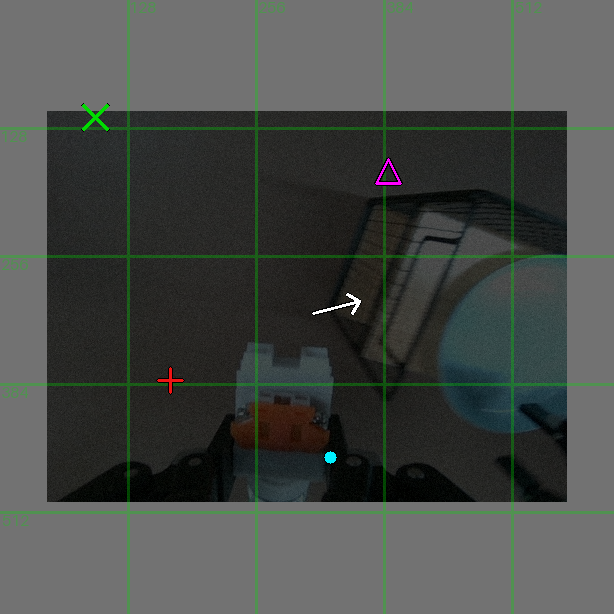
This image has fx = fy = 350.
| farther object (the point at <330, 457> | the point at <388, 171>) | The point at <388, 171>. |
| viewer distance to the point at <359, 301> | 18.2 in. |
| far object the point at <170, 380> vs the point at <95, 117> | The point at <170, 380>. |
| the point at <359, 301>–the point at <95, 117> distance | 15.1 in. |
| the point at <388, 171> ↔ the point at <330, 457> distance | 16.0 in. |
